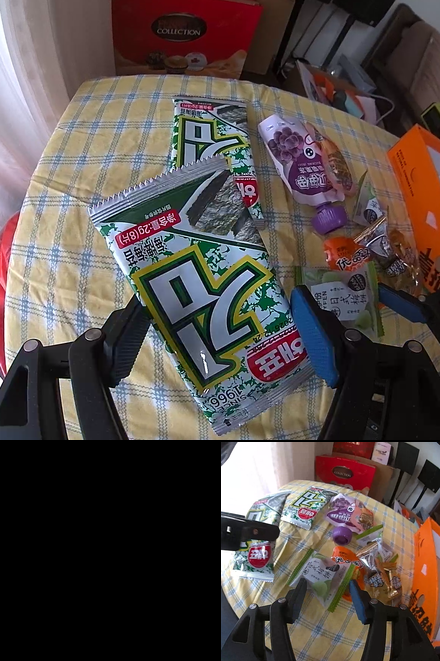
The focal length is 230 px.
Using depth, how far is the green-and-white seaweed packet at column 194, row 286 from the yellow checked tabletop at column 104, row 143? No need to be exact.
Roughly 17 cm
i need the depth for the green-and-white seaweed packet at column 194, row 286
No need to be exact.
Roughly 11 cm
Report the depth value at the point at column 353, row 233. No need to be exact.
Roughly 20 cm
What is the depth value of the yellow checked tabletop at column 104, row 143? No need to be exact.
Roughly 20 cm
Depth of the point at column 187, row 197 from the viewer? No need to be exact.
Roughly 11 cm
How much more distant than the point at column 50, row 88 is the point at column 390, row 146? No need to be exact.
Roughly 11 cm
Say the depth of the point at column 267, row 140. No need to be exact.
Roughly 20 cm
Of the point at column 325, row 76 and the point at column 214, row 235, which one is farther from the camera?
The point at column 325, row 76
